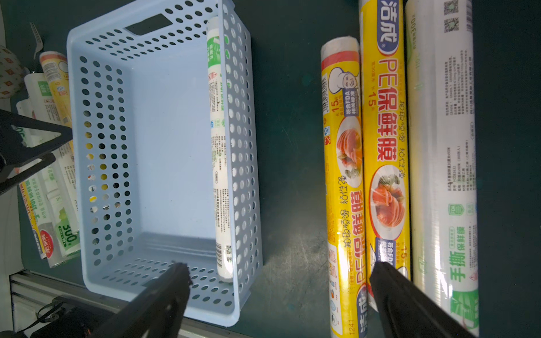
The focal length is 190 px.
distance camera to pixel (x=91, y=95): 28.5 cm.
pixel (x=338, y=128) depth: 19.9 cm.
closer one (pixel (x=466, y=226), pixel (x=407, y=140)): Pixel (x=466, y=226).
dist pixel (x=273, y=102) to pixel (x=407, y=140): 16.2 cm.
closer to viewer pixel (x=211, y=328) vs pixel (x=273, y=102): Pixel (x=273, y=102).
sensor-to-pixel (x=248, y=318) distance: 29.0 cm.
